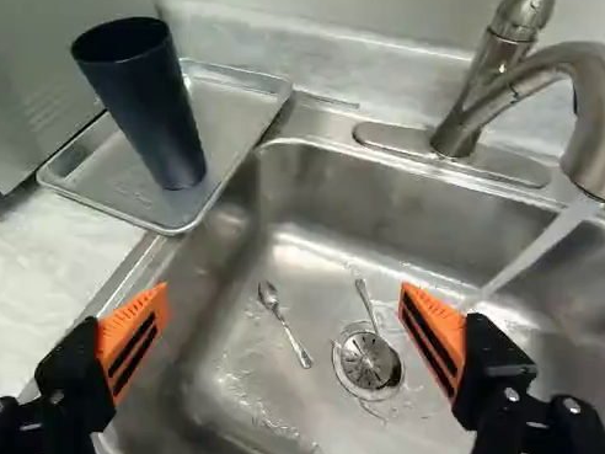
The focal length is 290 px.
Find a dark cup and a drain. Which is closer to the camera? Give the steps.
Dark cup: pixel (162, 129), depth ~ 30.1 cm
Drain: pixel (370, 369), depth ~ 45.9 cm
Compare the depths: 30.1 < 45.9
Answer: dark cup
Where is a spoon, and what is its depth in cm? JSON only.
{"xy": [266, 290], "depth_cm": 51.2}
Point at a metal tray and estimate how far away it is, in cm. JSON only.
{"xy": [96, 170], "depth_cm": 38.9}
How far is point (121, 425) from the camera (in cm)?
25.5
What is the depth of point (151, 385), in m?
0.323
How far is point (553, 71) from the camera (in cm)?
20.8
